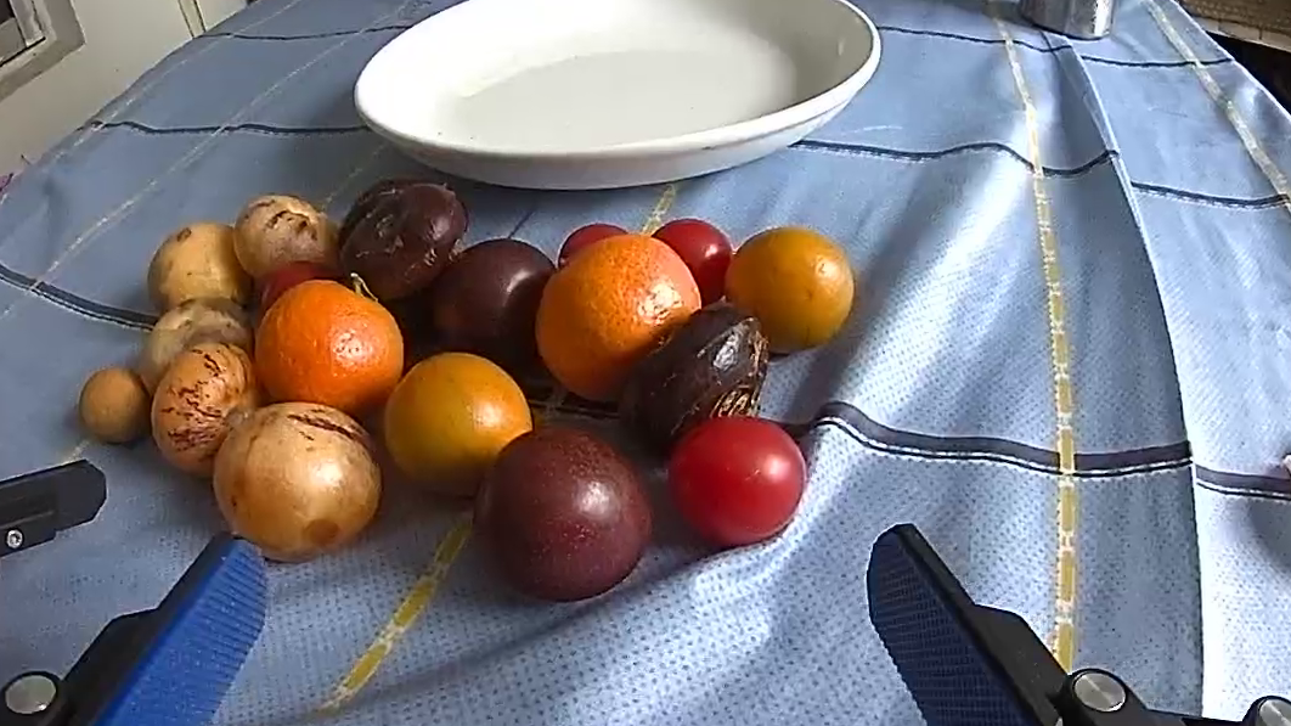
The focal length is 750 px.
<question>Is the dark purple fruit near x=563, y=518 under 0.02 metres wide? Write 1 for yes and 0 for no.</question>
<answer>0</answer>
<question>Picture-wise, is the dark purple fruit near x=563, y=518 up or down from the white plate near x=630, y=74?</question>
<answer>Down.</answer>
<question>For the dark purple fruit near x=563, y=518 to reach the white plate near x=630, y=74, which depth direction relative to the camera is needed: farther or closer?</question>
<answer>Farther.</answer>
